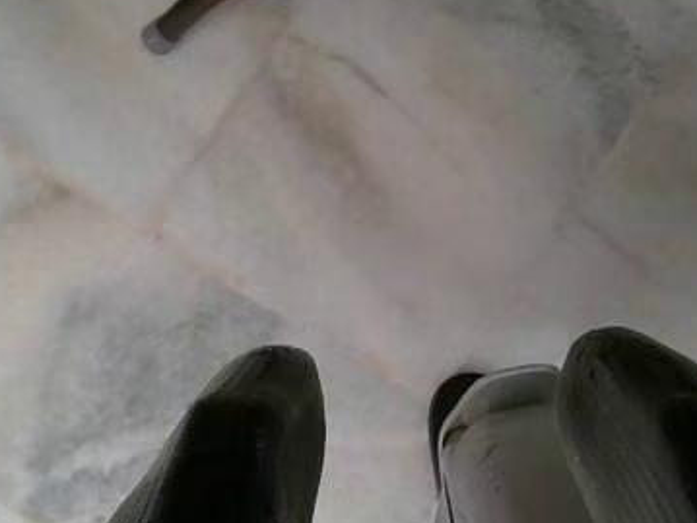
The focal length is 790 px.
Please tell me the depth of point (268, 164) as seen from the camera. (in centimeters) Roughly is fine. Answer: 66 centimeters
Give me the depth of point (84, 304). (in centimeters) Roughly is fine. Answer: 67 centimeters
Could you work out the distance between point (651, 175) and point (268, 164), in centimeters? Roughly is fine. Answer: 31 centimeters
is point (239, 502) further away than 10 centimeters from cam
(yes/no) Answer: no
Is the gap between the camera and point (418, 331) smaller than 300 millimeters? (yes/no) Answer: no
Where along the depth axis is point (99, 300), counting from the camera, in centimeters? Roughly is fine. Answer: 67 centimeters
